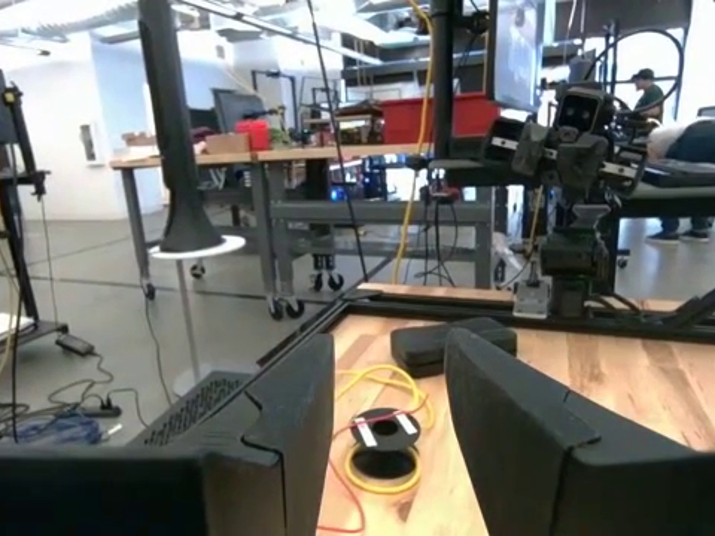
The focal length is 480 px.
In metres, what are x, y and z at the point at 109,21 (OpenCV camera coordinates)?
(-2.834, -2.814, 5.391)

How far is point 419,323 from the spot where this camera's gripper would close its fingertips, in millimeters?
707

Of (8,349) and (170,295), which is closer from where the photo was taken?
(8,349)

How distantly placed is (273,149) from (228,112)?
5.495ft

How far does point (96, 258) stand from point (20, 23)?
2.926m

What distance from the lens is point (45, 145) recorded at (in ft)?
17.719

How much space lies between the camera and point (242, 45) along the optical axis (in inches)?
208.44

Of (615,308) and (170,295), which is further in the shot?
(170,295)

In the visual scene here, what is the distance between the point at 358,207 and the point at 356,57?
3.206 metres

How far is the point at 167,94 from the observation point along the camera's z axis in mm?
1822

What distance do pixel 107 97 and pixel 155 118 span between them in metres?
4.420

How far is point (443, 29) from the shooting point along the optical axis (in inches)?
44.60

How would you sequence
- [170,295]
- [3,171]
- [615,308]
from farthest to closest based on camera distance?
[170,295] → [3,171] → [615,308]

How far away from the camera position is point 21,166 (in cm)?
240.4

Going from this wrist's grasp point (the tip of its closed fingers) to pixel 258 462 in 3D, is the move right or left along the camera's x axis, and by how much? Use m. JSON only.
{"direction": "left", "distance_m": 0.018}

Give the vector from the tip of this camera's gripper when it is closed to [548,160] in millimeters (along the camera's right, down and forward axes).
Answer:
(225, -151, 482)

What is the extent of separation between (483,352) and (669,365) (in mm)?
661

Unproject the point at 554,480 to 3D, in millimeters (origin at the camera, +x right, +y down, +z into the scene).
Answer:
(25, 27, 62)

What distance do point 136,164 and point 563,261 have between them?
276.7 cm

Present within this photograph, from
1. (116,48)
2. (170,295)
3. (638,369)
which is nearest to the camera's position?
(638,369)

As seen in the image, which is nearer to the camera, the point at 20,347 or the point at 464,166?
the point at 464,166

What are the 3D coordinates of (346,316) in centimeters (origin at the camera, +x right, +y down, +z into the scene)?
(-2.1, 8.5, 85.0)

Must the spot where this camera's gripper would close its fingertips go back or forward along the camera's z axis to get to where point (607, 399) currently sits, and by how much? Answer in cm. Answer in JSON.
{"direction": "forward", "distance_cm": 44.6}

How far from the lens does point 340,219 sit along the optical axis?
2.622 metres

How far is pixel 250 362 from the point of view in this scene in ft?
7.680

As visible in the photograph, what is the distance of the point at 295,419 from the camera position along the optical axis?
0.221ft

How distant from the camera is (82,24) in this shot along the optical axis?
5277 mm
